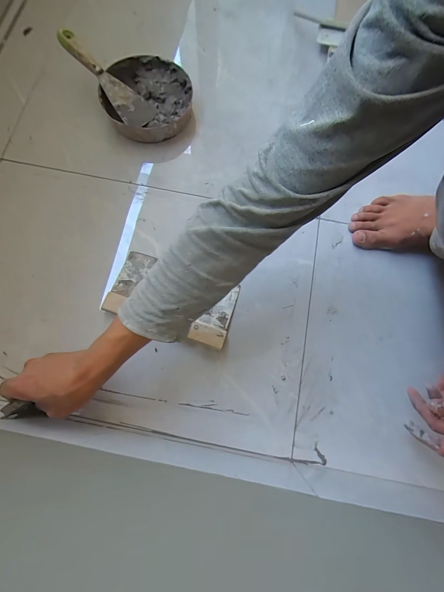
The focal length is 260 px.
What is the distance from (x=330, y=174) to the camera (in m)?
0.19

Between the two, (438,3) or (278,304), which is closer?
(438,3)

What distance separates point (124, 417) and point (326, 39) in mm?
830

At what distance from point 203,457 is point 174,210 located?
38.5 centimetres

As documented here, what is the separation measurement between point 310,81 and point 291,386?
0.63 m

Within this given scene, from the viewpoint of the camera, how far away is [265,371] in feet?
1.33

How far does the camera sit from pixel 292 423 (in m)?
0.39

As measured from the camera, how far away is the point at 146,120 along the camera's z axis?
490 mm

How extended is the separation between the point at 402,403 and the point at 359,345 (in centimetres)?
10.7

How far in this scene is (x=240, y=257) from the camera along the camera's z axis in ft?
0.86

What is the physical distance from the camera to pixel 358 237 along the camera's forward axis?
44.6 cm

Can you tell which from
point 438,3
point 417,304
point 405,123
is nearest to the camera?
point 438,3

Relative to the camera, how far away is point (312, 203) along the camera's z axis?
0.679ft

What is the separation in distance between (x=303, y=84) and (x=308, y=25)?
0.11 meters

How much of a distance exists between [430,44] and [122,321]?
308 millimetres

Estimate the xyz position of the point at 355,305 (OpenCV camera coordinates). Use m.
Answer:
(0.225, 0.015, 0.431)

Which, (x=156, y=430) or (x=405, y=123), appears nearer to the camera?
(x=405, y=123)

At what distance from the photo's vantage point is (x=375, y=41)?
0.15m

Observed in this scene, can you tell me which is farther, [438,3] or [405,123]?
[405,123]

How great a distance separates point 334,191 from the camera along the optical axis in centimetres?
20.3

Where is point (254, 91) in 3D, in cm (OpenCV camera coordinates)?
(6.7, -41.7, 52.5)

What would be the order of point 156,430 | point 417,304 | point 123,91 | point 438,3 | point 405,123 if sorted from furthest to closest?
1. point 123,91
2. point 417,304
3. point 156,430
4. point 405,123
5. point 438,3

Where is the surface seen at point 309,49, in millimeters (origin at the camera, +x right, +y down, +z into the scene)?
(186, -522, 545)
